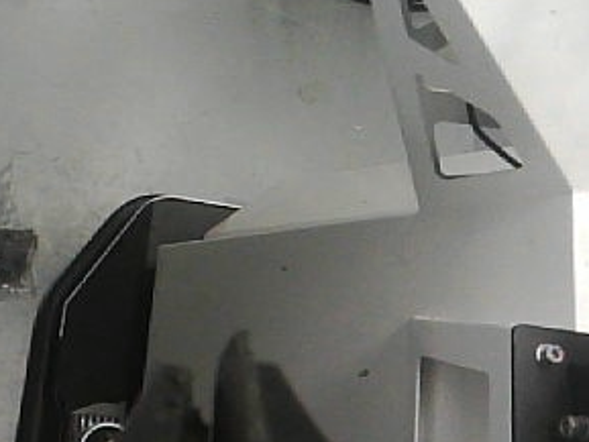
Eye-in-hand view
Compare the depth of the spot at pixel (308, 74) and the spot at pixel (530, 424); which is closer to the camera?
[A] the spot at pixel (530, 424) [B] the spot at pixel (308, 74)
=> [A] the spot at pixel (530, 424)
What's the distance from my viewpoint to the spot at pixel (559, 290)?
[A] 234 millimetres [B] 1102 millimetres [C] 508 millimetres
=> [C] 508 millimetres
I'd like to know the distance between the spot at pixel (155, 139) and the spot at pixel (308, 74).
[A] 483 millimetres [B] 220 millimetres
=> [B] 220 millimetres
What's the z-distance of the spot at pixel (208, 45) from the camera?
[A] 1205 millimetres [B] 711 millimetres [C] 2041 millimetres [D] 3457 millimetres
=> [A] 1205 millimetres
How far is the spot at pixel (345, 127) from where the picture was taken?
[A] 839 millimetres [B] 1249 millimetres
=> [B] 1249 millimetres
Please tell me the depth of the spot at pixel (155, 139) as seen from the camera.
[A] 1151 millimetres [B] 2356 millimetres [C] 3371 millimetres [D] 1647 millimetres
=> [A] 1151 millimetres
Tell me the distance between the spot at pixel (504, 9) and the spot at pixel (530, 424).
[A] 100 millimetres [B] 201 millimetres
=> [B] 201 millimetres
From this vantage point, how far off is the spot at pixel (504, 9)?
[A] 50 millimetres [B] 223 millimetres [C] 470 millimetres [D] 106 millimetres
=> [C] 470 millimetres
